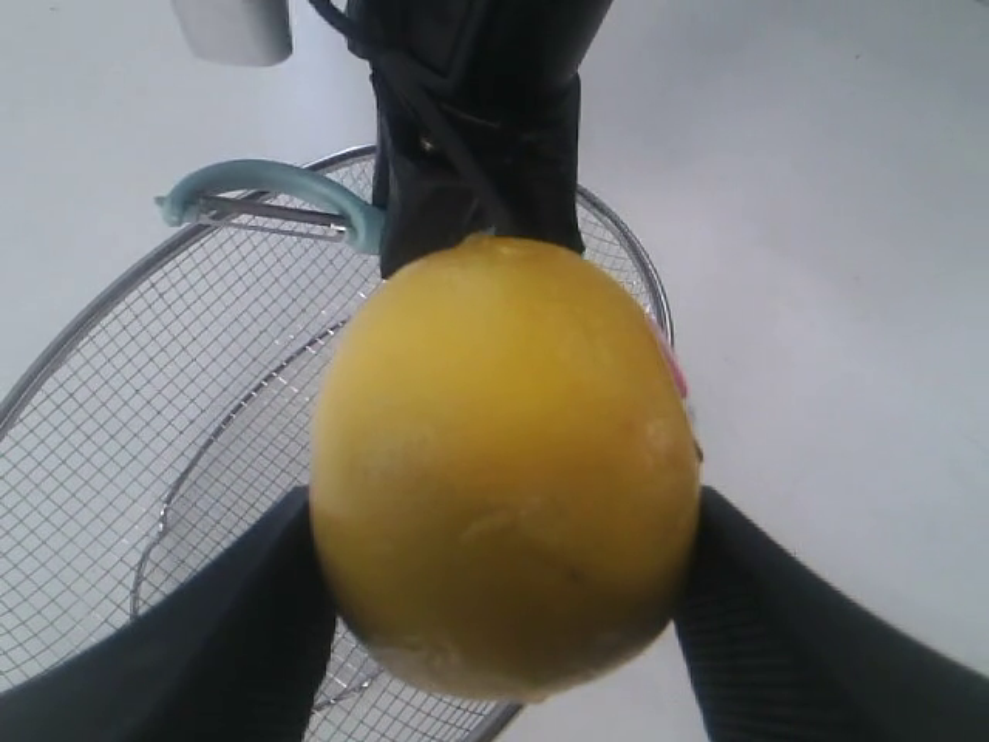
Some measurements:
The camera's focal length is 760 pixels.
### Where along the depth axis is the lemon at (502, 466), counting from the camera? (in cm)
8.9 centimeters

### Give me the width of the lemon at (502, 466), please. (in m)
0.051 meters

